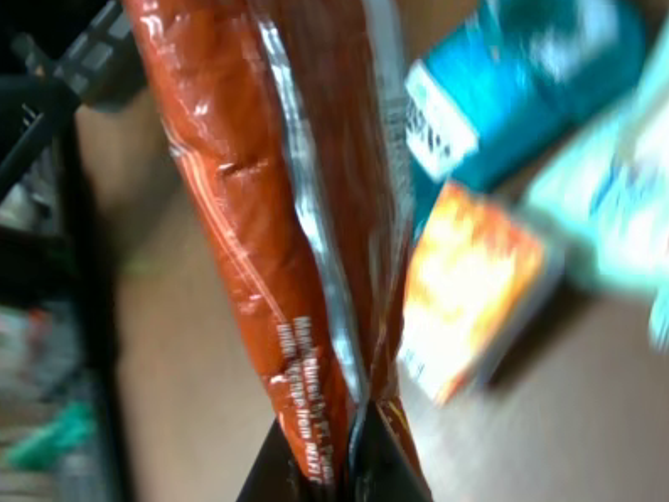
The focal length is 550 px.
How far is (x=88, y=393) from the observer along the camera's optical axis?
371mm

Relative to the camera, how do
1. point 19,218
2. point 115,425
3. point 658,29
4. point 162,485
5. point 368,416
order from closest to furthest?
point 368,416 < point 658,29 < point 162,485 < point 115,425 < point 19,218

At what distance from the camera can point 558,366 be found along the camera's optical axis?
217 mm

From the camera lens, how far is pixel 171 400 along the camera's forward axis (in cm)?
34.6

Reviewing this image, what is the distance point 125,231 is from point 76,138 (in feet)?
0.509

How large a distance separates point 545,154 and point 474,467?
13.7 centimetres

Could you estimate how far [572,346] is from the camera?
0.710 ft

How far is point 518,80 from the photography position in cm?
22.0

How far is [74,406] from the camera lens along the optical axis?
1.225 feet

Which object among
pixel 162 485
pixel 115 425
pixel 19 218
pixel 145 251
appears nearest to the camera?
pixel 162 485

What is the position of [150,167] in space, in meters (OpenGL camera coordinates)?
(-0.146, 0.066, -0.430)

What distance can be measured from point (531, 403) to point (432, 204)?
9.0cm

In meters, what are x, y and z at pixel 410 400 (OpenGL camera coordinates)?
(0.034, -0.068, -0.250)

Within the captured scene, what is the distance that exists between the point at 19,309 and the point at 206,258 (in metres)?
0.160

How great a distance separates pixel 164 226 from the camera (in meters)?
0.398

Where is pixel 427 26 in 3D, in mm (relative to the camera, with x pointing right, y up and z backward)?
(51, 124, -302)

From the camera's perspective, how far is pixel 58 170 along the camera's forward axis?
482mm

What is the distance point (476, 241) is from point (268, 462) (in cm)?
14.6

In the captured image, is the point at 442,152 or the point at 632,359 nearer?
the point at 632,359

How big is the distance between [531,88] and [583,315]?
0.092 metres

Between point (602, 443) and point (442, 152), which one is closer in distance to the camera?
point (602, 443)

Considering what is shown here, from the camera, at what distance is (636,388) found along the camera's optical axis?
0.200 meters

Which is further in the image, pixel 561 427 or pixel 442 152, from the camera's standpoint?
pixel 442 152
